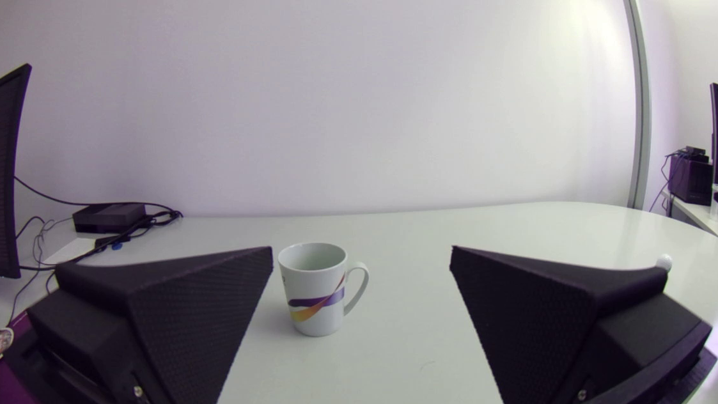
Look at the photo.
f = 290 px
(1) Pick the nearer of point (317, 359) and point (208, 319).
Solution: Point (208, 319)
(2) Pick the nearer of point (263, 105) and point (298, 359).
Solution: Point (298, 359)
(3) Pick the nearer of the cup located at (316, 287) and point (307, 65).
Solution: The cup located at (316, 287)
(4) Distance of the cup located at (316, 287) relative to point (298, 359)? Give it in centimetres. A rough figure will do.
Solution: 9 cm
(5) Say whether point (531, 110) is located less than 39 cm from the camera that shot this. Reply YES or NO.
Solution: NO
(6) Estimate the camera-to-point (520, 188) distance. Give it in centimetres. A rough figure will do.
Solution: 87 cm
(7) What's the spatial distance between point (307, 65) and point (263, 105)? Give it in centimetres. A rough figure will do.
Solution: 16 cm
